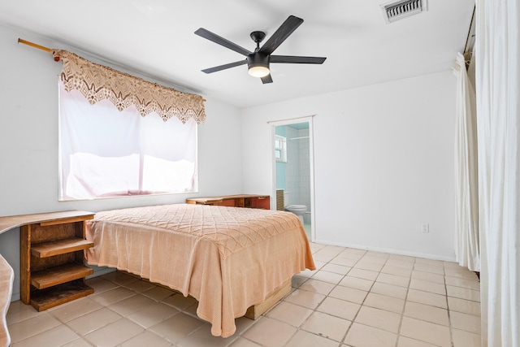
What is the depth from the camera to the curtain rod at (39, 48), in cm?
241.2
